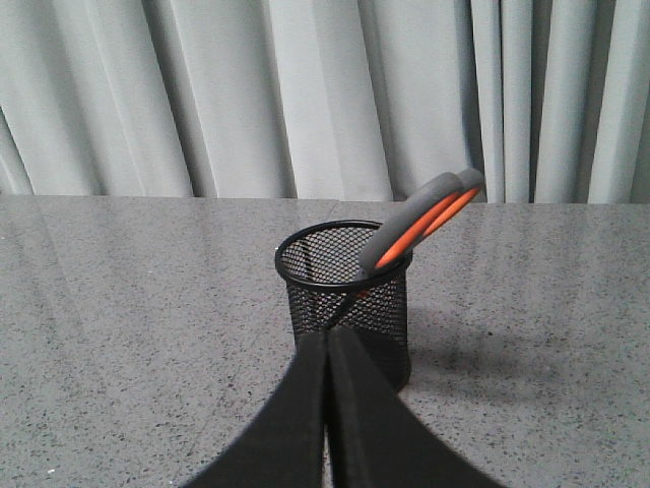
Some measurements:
the spot at pixel (x=553, y=325) depth from viewpoint ... 38 centimetres
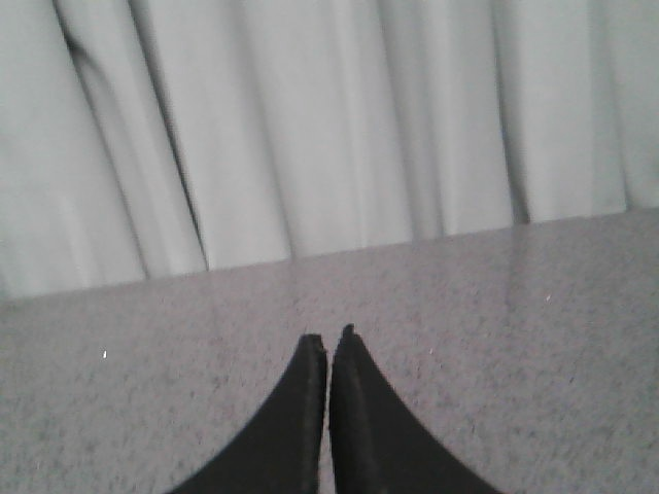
the spot at pixel (x=446, y=371) depth from viewpoint ... 38 centimetres
